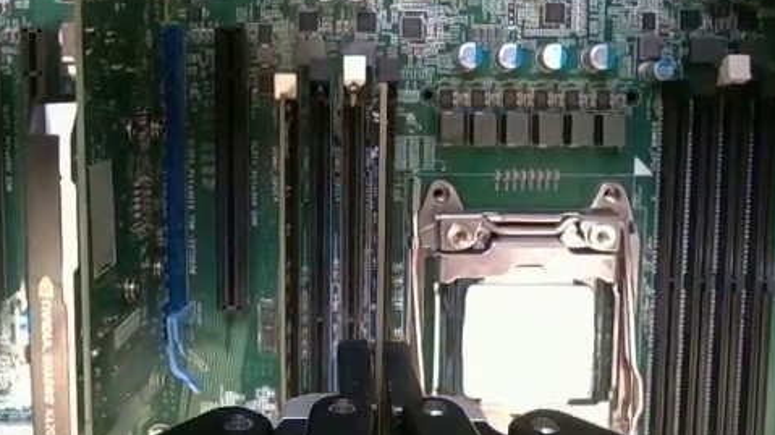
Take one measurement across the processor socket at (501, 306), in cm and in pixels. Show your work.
Physical size: about 7.3 cm
Edges: (411, 306), (636, 308)
Size in the image = sqrt((636 - 411)^2 + (308 - 306)^2) = 225 px
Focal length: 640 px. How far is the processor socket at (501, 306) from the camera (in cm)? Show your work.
Distance = focal length * physical size / size in the image = 640 * 7.3 / 225 = 20.8 cm
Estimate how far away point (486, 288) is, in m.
0.20
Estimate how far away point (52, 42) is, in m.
0.20
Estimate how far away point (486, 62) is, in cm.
20.5
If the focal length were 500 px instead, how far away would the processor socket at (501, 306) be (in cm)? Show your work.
Distance = focal length * physical size / size in the image = 500 * 7.3 / 225 = 16.2 cm
